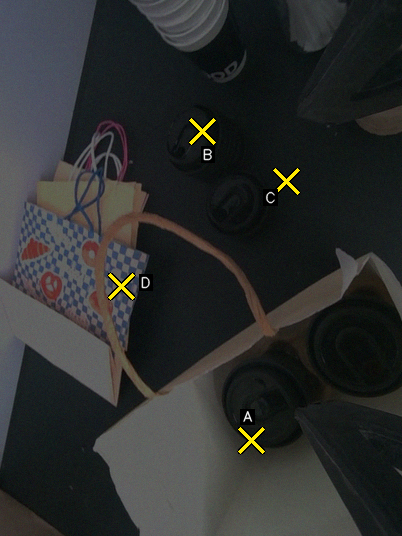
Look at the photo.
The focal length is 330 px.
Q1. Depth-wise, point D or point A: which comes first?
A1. point A

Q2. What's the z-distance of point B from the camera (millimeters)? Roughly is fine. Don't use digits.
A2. three hundred ninety-three millimetres

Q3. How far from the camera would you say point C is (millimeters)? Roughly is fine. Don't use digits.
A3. four hundred twenty-seven millimetres

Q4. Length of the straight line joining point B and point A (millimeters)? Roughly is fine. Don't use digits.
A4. three hundred forty-six millimetres

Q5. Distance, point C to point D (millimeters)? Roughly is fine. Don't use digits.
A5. two hundred seventy-eight millimetres

